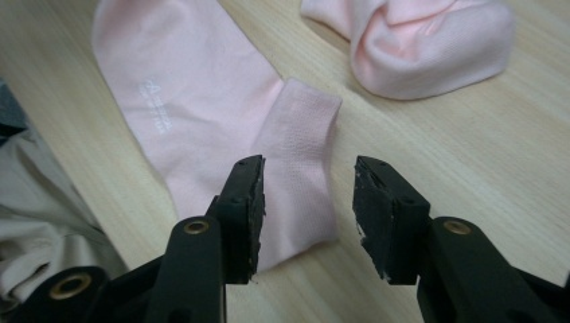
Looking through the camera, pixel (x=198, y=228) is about 7 cm away.
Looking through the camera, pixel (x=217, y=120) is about 15 cm away.
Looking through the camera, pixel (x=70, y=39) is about 19 cm away.
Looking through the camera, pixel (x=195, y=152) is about 15 cm away.
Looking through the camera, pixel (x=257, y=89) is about 15 cm away.
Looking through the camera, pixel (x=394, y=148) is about 14 cm away.
